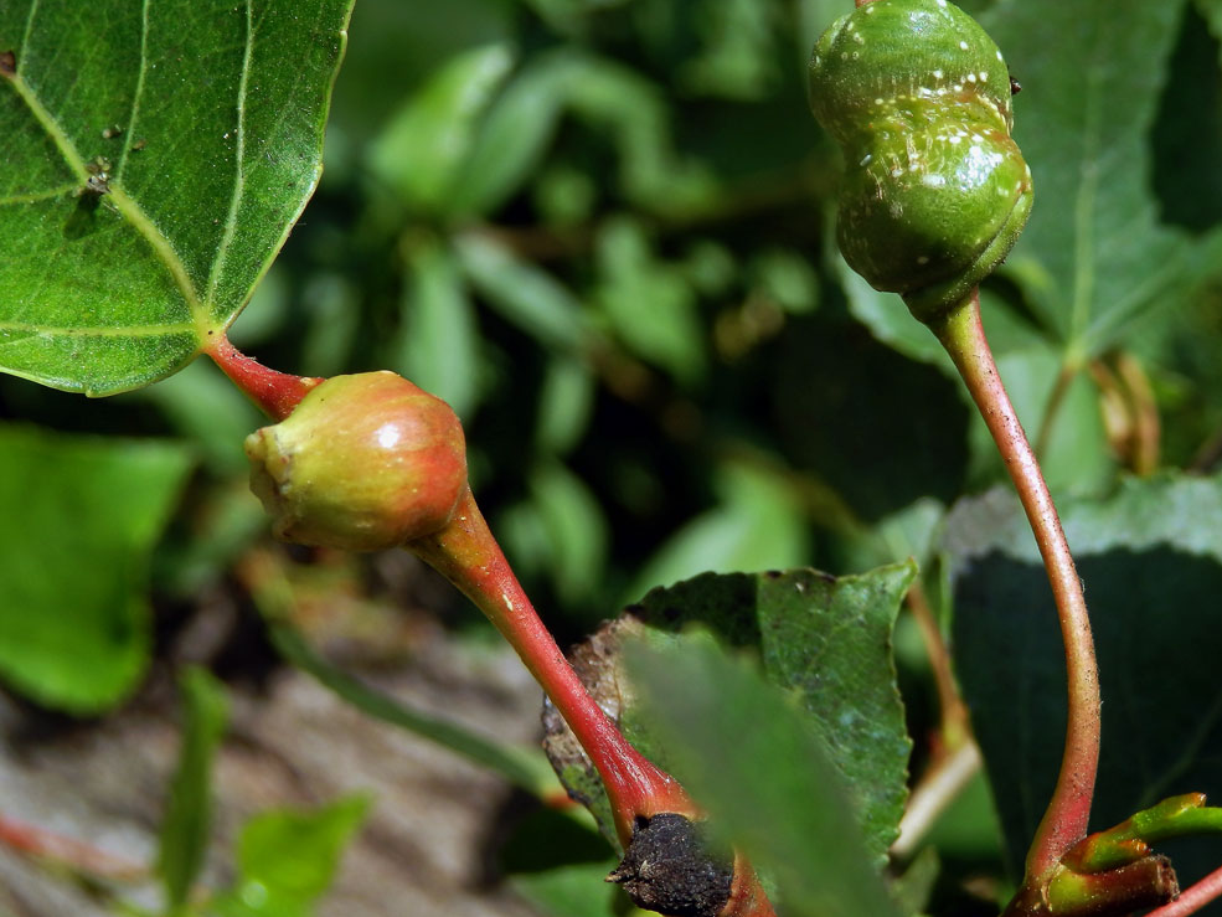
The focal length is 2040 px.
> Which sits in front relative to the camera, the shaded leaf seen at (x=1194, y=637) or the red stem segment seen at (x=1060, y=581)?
The shaded leaf seen at (x=1194, y=637) and the red stem segment seen at (x=1060, y=581) differ in depth, and the closer of them is the red stem segment.
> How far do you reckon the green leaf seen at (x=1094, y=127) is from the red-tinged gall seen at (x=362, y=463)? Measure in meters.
The actual distance between the green leaf seen at (x=1094, y=127) and the red-tinged gall seen at (x=362, y=463) is close to 0.081 m.
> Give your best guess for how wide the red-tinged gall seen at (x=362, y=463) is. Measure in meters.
A grasp on the red-tinged gall seen at (x=362, y=463) requires a jaw opening of about 0.011 m.
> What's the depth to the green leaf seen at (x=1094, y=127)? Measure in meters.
The z-distance from the camera to the green leaf seen at (x=1094, y=127) is 0.166 m.
